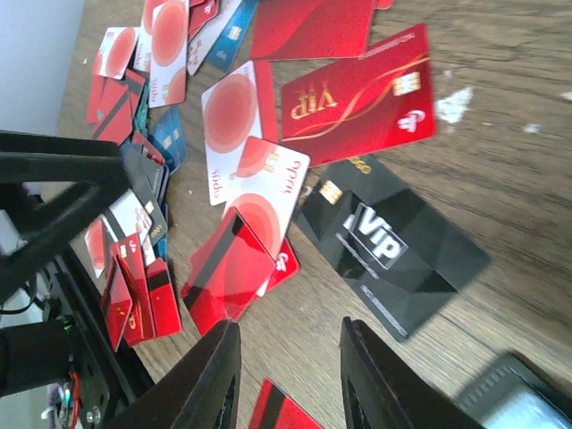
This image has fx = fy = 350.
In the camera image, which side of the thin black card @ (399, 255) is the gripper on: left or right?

left

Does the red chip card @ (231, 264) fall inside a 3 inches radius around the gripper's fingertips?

Nope

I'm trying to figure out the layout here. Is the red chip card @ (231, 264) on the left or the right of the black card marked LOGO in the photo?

left

